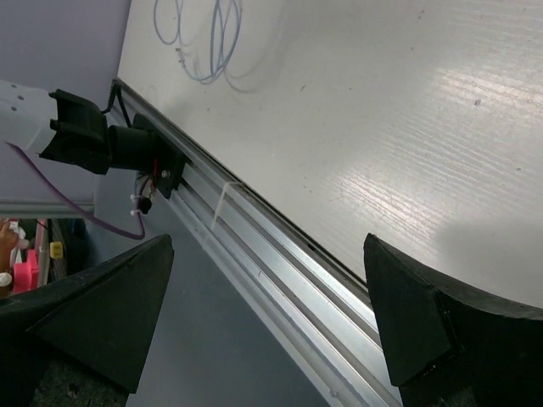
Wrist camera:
As for the spot at (10,116) and the metal rail at (279,280), the farther away is the spot at (10,116).
From the look of it, the spot at (238,65) is 36.9cm from the camera.
From the lens, the spot at (187,357) is about 42.7cm away.
